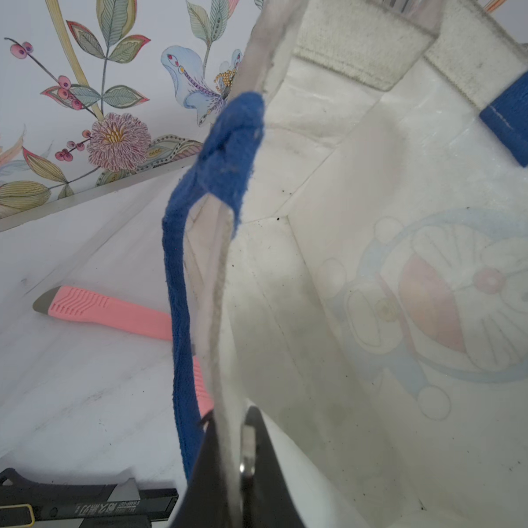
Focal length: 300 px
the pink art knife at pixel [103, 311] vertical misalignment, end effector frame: Down 102 mm
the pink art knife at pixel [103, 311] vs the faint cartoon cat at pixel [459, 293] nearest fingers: The faint cartoon cat
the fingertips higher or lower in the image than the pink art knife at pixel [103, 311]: Lower
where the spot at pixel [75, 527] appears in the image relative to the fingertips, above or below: Below
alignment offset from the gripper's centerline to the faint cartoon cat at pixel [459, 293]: Right 163 mm, then down 33 mm
